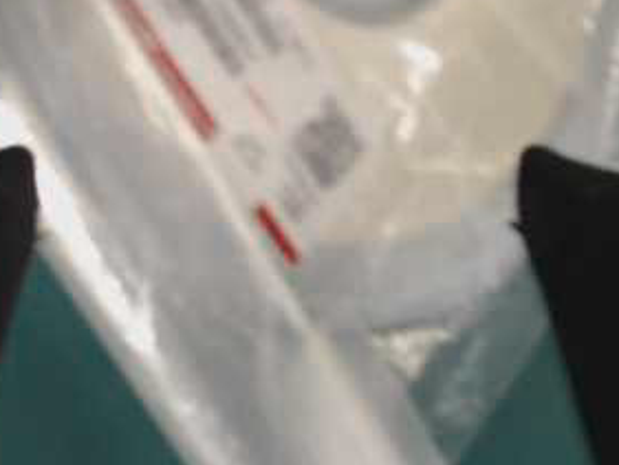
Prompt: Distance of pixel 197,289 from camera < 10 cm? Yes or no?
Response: no

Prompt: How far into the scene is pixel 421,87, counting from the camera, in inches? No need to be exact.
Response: I'd say 12 in.

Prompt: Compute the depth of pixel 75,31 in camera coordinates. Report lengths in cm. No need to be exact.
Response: 24 cm from the camera.

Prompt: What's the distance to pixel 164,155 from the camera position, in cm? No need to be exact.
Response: 26 cm or so.

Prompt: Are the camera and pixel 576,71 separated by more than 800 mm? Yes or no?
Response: no

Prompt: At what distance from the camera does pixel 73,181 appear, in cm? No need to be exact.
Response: Approximately 24 cm.

